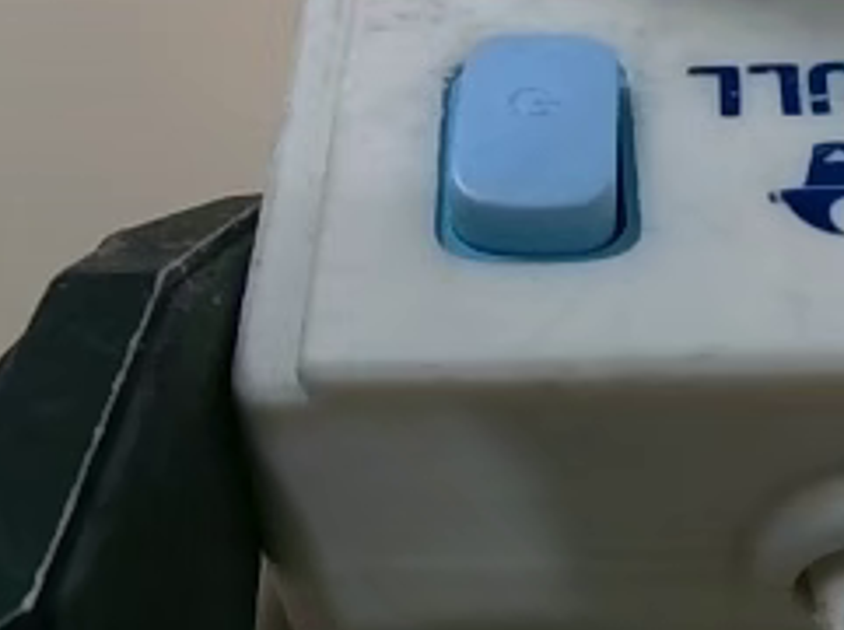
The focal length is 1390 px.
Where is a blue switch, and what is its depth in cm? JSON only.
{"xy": [537, 99], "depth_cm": 8.5}
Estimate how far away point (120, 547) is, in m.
0.06
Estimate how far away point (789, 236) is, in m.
0.08
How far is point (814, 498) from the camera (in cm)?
8.2
